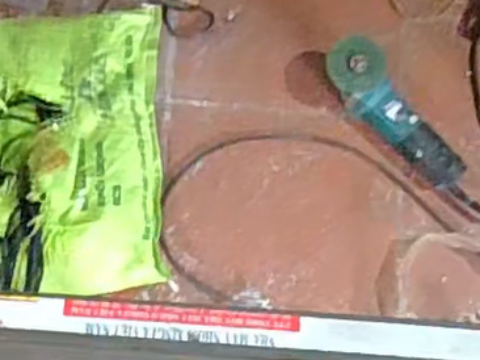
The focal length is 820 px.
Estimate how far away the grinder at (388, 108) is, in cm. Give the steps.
Opposite edges: (340, 39), (451, 190)
True size ≈ 30.6 cm
Apparent size = √((451 − 340)² + (190 − 39)²) = 187 px
Depth = focal length × true size / apparent size = 820 × 30.6 / 187 = 134.2 cm
